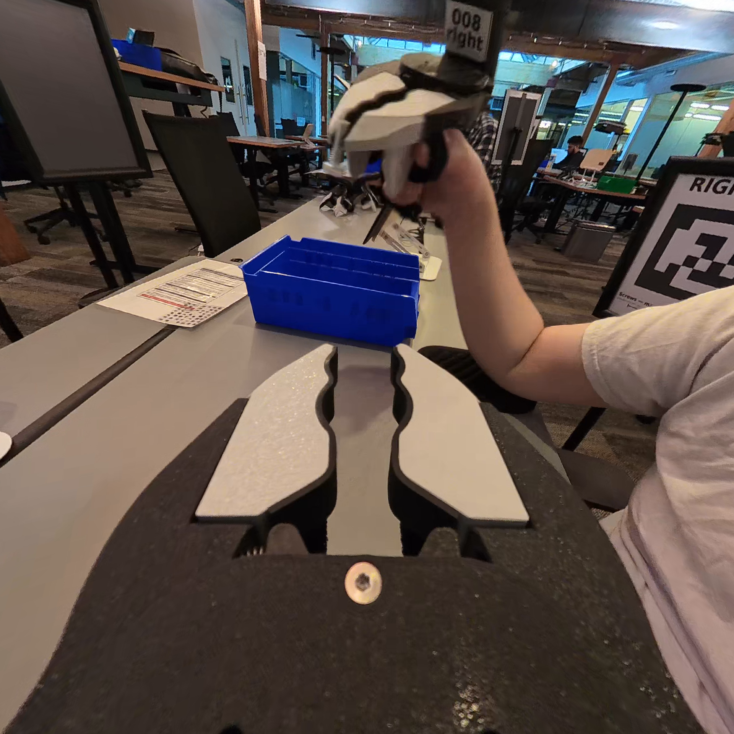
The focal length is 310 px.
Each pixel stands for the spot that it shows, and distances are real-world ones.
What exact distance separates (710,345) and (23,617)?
1.857 feet

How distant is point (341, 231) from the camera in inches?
47.70

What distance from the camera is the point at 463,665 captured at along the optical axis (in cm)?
4.1

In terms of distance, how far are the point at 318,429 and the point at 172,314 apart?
1.891ft

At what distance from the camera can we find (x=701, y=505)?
25.1cm

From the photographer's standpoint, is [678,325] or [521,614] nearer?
[521,614]

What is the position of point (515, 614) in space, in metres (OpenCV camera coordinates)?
(0.022, 0.037, 0.046)

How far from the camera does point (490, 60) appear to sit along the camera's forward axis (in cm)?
24.3

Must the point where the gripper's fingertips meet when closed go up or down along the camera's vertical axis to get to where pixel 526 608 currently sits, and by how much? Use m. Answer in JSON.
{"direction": "down", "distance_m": 0.045}

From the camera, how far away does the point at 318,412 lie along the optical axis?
0.295 ft

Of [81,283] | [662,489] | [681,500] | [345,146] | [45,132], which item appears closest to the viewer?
[345,146]

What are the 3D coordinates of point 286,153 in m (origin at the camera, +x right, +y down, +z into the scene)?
(-1.120, -2.957, 4.265)

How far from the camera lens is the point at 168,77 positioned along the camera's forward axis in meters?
1.857

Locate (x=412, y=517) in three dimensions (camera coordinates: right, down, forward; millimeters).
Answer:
(11, 35, 72)

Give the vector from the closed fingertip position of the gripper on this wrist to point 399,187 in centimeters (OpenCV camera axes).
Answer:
(2.7, -13.7, 10.4)

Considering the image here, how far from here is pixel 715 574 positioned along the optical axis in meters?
0.230

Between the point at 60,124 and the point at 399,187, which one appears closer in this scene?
the point at 399,187

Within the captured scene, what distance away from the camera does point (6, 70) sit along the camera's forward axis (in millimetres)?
540

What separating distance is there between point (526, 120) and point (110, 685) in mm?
2184

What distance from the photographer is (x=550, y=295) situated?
2686 millimetres

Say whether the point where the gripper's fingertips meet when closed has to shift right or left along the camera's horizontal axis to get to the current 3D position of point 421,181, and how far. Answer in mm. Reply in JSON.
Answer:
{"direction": "right", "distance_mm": 47}

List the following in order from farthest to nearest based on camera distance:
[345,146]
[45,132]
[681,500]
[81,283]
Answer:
[81,283] > [45,132] > [681,500] > [345,146]

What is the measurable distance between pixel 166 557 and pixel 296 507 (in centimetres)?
2.4

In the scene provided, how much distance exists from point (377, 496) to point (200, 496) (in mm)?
272

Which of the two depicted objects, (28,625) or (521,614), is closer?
(521,614)

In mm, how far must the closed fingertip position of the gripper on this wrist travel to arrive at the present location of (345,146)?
148

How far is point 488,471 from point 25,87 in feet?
3.213
